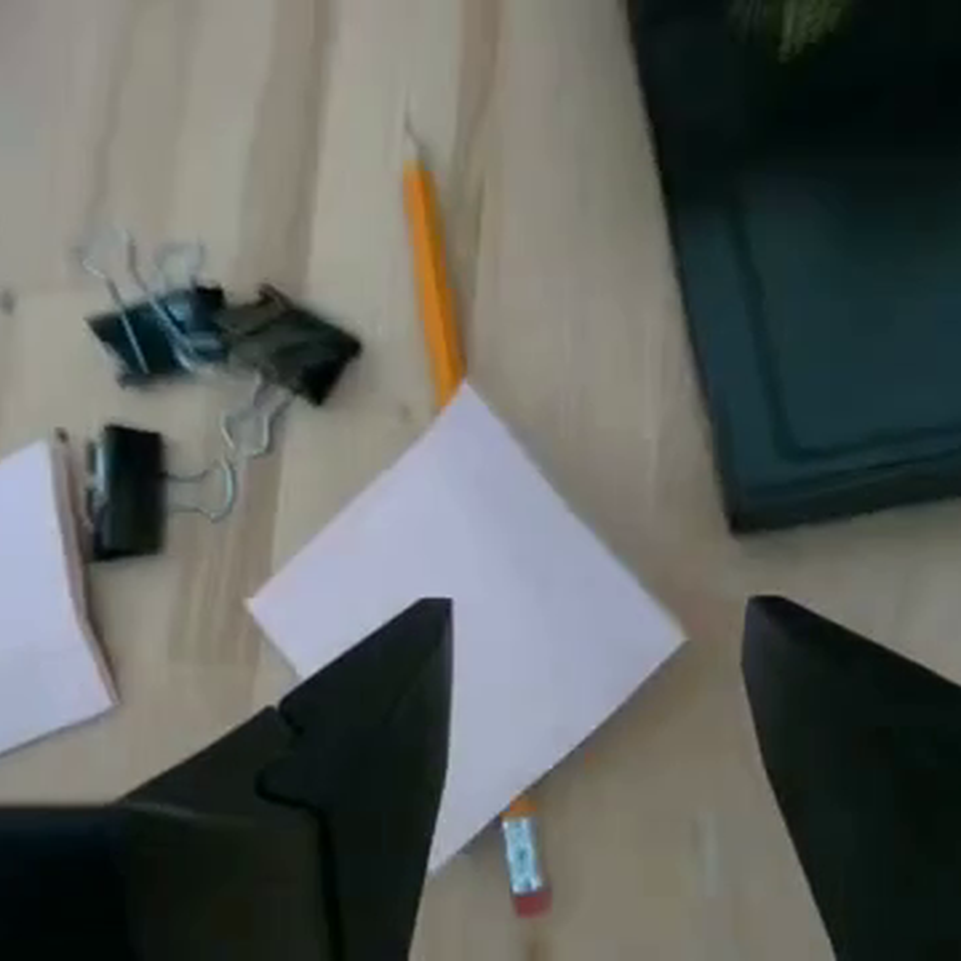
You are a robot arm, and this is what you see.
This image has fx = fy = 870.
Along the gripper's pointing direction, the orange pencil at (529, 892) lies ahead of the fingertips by four centimetres.
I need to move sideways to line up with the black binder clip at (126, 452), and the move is eleven centimetres left.
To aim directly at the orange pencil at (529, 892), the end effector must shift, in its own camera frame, down.
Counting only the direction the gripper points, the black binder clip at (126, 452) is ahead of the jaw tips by eleven centimetres.
